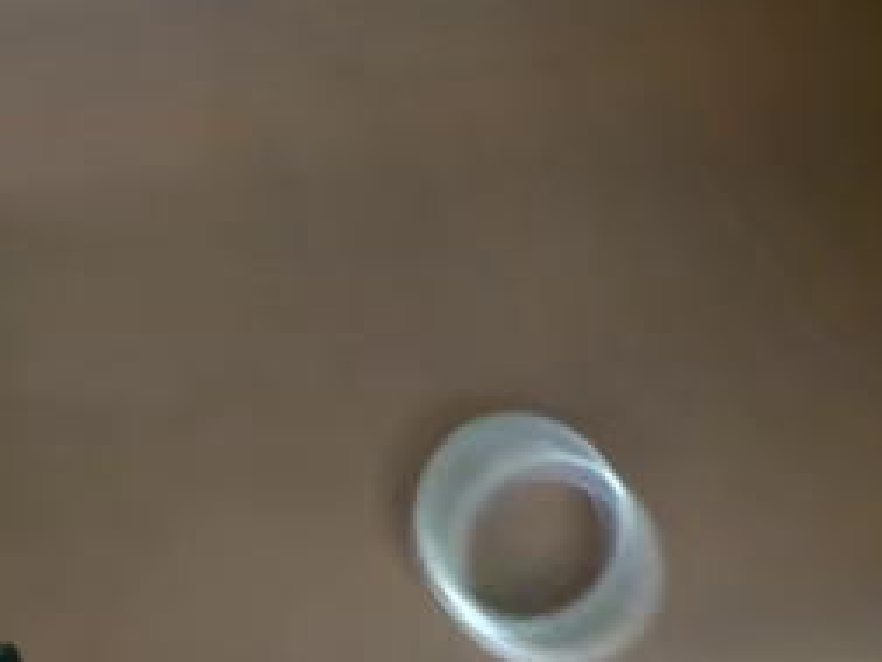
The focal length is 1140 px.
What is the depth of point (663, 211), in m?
0.554
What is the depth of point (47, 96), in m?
0.527
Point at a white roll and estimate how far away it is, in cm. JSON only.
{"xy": [512, 450], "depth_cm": 50.0}
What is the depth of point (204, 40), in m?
0.549
